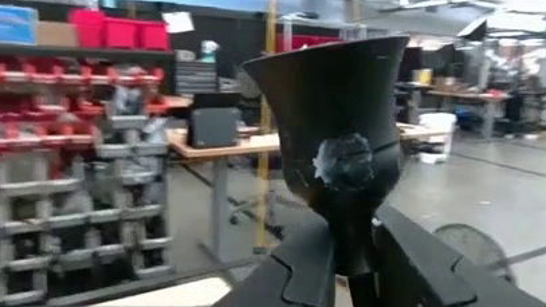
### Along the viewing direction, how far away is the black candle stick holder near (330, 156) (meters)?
0.082 m

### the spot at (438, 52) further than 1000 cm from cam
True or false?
false

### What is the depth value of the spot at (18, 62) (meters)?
1.869 m

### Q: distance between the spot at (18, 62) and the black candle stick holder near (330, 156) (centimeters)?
211.9 cm

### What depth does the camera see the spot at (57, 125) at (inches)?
78.3 in

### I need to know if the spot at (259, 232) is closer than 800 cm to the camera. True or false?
true

